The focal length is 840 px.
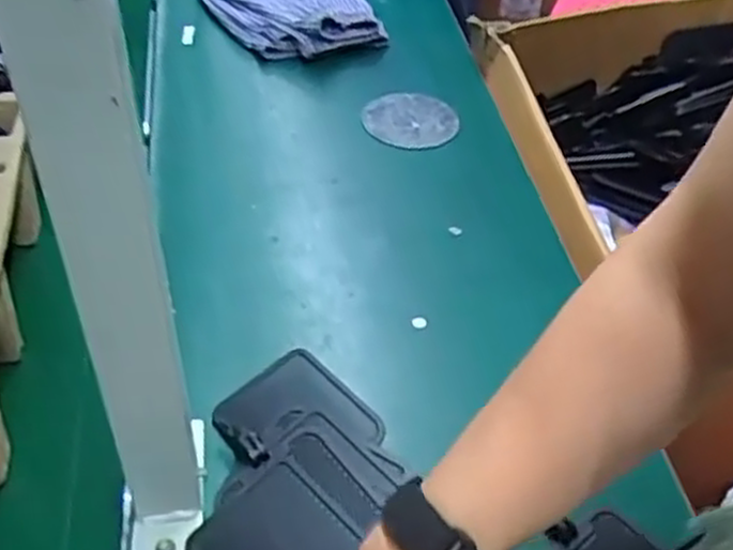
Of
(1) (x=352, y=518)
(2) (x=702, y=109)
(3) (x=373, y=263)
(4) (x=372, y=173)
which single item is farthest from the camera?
(2) (x=702, y=109)

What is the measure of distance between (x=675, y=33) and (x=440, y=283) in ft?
1.759

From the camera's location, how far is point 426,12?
1.035 metres

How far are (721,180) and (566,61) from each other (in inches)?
26.38

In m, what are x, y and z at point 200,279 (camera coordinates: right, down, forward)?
(-0.126, 0.004, 0.653)

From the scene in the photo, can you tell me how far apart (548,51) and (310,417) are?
1.840ft

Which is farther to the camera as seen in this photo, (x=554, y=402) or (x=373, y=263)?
(x=373, y=263)

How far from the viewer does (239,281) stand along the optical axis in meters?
0.664

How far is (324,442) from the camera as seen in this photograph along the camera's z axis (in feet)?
1.751

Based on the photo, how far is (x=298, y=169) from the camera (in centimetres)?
77.2

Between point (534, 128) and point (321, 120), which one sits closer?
point (321, 120)

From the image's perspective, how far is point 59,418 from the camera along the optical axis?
2.062 feet

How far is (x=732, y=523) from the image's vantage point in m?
0.385

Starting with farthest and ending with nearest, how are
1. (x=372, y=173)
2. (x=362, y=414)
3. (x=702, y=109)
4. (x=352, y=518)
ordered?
(x=702, y=109), (x=372, y=173), (x=362, y=414), (x=352, y=518)

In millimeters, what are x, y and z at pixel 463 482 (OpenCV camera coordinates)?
(44, 93, 374)

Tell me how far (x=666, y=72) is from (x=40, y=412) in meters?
0.739

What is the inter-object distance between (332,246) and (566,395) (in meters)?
0.364

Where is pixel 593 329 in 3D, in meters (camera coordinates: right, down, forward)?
(0.098, 0.023, 0.356)

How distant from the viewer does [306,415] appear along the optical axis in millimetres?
551

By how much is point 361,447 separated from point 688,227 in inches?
11.00

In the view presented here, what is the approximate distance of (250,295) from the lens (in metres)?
0.653

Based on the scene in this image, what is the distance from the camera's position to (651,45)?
3.231ft

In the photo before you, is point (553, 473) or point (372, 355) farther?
point (372, 355)
